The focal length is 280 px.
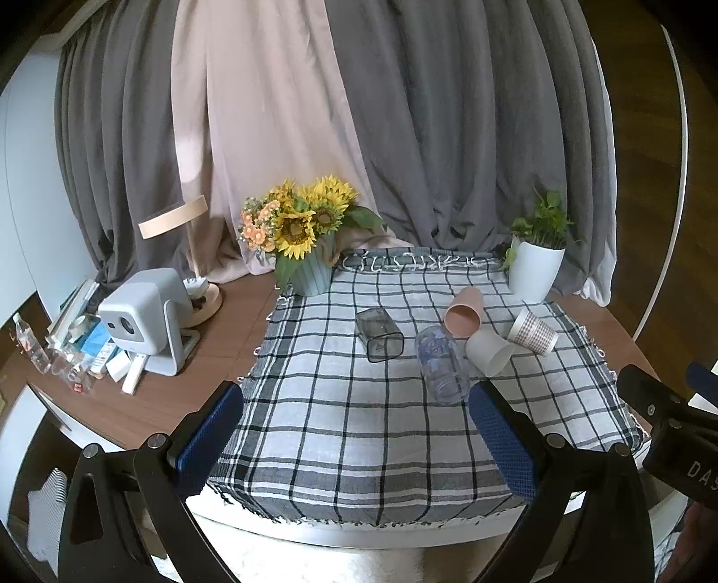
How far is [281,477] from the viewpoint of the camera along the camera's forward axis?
306 mm

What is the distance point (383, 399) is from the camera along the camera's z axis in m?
0.412

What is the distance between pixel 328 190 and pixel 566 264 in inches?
25.64

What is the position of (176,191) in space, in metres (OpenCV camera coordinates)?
(-0.560, -0.352, 0.672)

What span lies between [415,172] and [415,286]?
0.283 meters

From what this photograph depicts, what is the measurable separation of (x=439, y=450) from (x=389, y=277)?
0.480 m

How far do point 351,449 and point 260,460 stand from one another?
0.426 feet

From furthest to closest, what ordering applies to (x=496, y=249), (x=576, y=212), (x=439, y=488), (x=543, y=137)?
(x=496, y=249) → (x=576, y=212) → (x=543, y=137) → (x=439, y=488)

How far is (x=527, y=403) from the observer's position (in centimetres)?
36.5

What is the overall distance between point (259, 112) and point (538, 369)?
82.0 centimetres

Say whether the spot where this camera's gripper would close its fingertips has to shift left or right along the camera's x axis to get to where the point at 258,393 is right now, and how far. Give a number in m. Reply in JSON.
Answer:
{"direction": "left", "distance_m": 0.166}

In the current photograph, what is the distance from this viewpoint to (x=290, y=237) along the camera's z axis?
0.513 m

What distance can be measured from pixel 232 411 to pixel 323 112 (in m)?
0.650

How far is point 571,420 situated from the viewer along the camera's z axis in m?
0.317

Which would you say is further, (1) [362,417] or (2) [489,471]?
(1) [362,417]

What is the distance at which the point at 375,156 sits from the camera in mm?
630

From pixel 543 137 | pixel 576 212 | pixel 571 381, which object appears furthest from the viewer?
pixel 576 212

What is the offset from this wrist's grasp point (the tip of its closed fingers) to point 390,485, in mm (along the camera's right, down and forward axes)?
(44, 195, 163)

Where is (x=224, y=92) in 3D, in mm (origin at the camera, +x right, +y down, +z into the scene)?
(-326, -526, 473)

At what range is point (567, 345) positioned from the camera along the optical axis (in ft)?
1.480

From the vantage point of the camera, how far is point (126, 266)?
769 mm

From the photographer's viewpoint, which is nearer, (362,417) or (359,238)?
(362,417)

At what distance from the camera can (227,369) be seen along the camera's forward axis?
1.584 feet

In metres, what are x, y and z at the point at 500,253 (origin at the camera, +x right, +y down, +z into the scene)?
(0.419, -0.149, 0.712)

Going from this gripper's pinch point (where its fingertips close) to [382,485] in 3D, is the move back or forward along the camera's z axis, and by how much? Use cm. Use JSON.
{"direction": "forward", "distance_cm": 16.4}

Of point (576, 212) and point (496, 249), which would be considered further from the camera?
point (496, 249)

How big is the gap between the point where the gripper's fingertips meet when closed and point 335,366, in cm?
35.5
